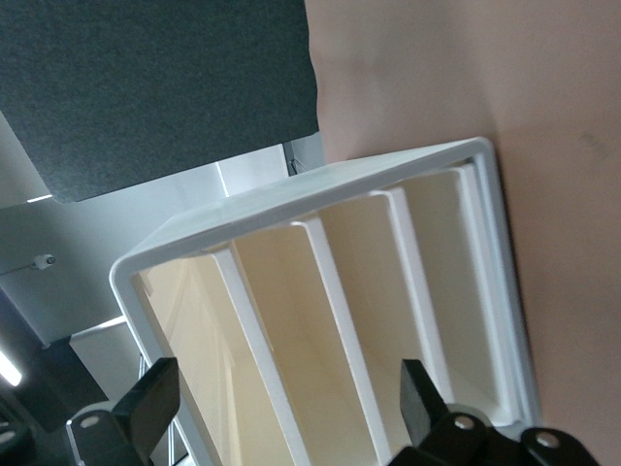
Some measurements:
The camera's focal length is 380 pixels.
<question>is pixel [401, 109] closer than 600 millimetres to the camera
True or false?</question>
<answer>True</answer>
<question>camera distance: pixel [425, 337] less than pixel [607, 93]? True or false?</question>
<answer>False</answer>
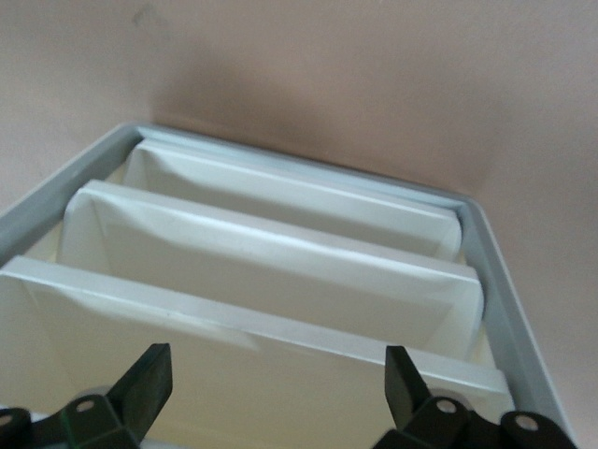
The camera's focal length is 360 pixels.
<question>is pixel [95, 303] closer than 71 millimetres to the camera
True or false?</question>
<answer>False</answer>
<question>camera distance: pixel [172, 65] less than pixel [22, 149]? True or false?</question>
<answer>True</answer>
